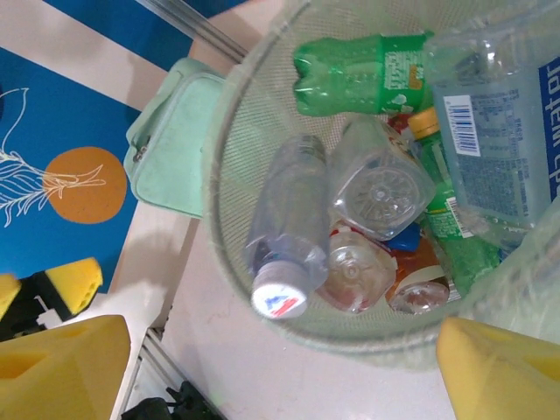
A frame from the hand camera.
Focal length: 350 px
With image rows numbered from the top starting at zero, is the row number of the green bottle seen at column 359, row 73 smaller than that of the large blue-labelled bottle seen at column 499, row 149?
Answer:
yes
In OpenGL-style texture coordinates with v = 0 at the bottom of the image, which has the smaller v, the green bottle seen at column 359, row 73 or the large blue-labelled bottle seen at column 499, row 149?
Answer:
the large blue-labelled bottle
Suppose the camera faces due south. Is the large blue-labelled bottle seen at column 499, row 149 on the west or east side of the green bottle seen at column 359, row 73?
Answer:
west
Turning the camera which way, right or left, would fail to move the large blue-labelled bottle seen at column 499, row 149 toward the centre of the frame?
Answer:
left
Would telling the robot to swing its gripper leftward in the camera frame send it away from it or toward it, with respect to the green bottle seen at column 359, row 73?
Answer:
away from it
